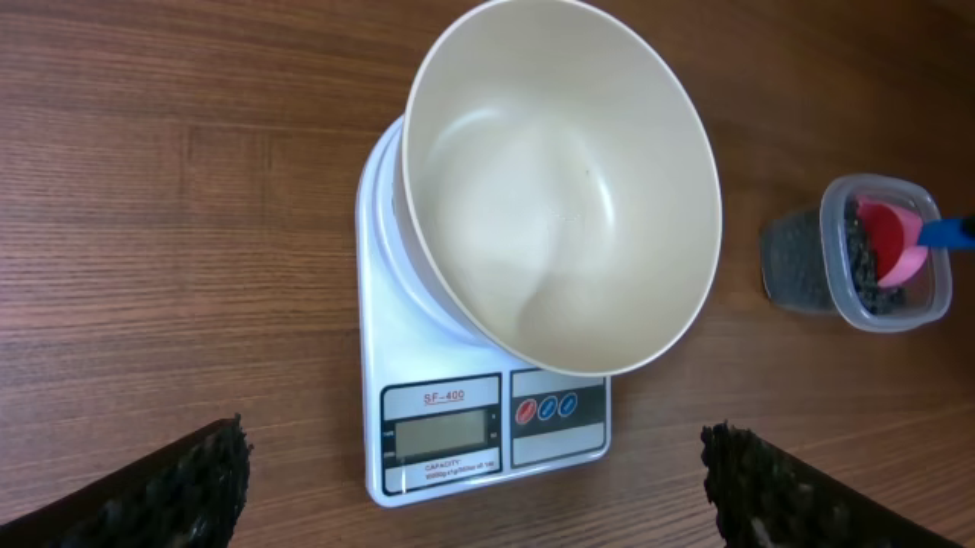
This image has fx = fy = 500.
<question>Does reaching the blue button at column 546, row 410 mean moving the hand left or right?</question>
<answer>Right.</answer>
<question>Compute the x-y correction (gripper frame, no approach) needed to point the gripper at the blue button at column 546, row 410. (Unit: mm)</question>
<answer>Right 34 millimeters, then down 125 millimeters.</answer>
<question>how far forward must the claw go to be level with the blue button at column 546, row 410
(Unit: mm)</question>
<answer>153 millimeters.</answer>
